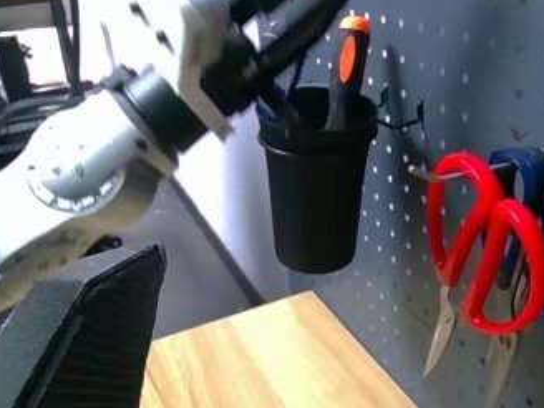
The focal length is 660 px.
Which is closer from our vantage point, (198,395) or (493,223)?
(493,223)

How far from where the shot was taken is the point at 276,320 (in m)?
0.74

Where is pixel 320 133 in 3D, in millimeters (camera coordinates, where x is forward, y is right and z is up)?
(396, 30, 43)

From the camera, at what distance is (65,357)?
0.07 metres

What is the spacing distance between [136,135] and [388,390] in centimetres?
38.5

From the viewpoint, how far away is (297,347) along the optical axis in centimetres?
68.6

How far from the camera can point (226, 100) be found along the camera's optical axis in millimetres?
328

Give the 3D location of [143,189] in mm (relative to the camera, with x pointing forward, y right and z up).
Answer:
(337, -65, 7)

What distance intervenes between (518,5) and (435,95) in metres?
0.10

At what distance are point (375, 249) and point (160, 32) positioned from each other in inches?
13.35

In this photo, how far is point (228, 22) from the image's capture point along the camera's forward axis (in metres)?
0.30

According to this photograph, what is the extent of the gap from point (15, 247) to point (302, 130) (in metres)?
0.17

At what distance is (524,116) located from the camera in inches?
13.46

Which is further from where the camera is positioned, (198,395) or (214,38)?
(198,395)

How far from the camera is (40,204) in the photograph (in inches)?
12.76

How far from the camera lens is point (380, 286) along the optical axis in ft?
1.96

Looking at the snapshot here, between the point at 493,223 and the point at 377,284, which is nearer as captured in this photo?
the point at 493,223

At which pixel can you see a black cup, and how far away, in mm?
(314, 198), 424 mm
